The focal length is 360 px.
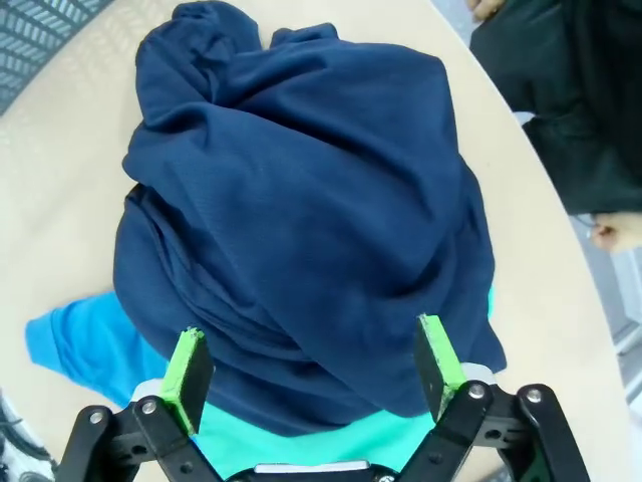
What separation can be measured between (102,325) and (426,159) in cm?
24.9

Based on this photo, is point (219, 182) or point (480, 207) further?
point (480, 207)

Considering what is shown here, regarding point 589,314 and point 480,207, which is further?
point 589,314

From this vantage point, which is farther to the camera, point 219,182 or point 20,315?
point 20,315

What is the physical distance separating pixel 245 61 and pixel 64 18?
198mm

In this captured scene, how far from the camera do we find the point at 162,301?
0.169 metres

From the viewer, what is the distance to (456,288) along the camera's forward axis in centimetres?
18.5

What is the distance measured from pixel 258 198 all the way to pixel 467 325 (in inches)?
5.17

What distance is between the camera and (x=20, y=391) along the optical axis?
0.285m

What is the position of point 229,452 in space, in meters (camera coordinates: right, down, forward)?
(-0.060, 0.133, 0.212)

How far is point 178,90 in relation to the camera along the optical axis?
0.210 metres

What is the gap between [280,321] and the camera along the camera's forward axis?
5.91 inches

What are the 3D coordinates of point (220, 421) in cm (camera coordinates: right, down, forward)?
(-6.1, 10.4, 20.1)

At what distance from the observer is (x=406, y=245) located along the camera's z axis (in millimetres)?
157

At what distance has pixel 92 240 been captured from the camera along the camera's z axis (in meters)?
0.268

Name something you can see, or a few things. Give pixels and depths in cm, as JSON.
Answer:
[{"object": "dark navy garment", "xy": [302, 201], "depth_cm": 15.0}]

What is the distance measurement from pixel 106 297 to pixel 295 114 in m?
0.198

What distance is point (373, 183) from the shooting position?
16.0cm
